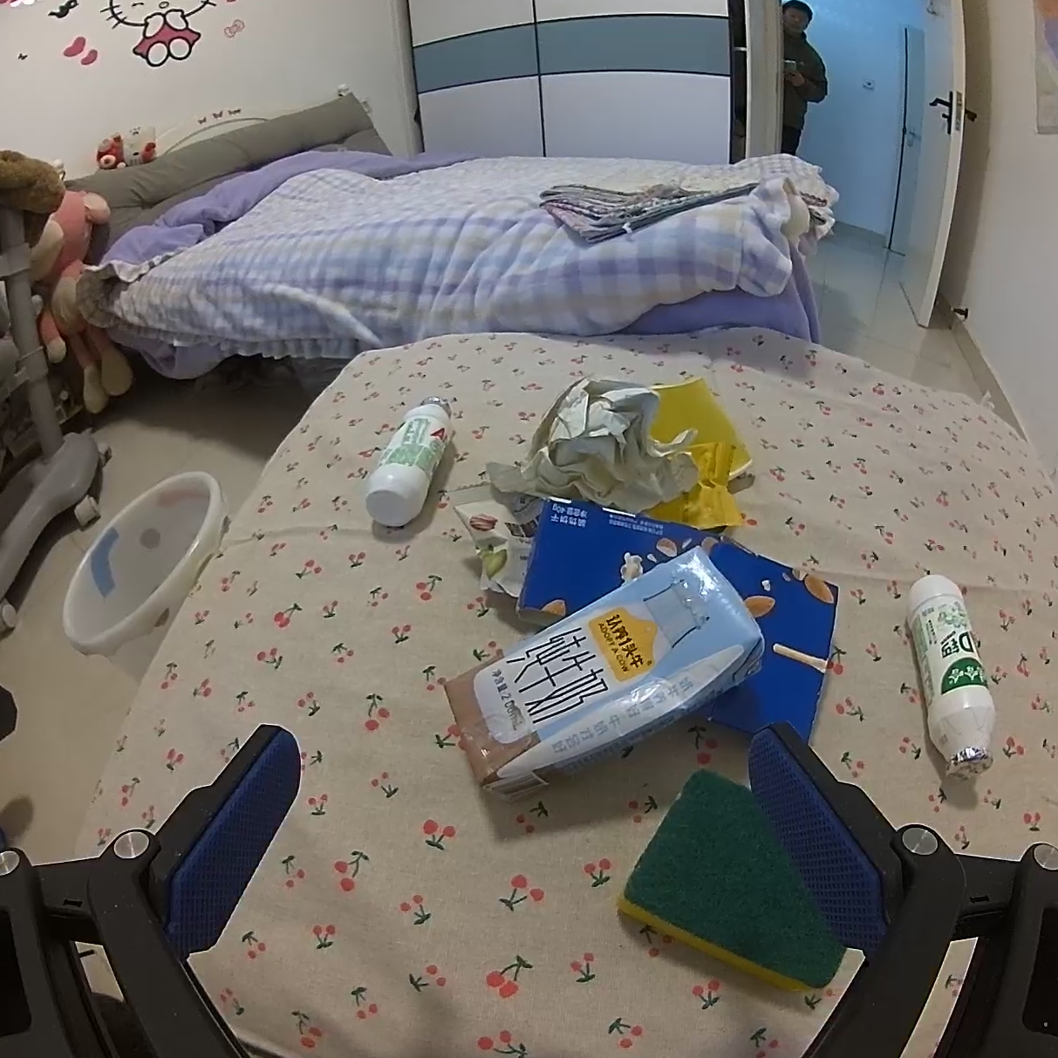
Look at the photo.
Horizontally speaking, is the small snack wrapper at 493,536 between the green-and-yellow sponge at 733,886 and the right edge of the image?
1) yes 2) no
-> 2
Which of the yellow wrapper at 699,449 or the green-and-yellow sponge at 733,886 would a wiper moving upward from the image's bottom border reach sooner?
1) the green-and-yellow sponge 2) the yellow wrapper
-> 1
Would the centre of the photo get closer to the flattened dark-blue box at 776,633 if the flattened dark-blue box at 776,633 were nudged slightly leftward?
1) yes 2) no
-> 1
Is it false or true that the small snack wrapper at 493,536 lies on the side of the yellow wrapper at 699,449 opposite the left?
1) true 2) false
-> 2
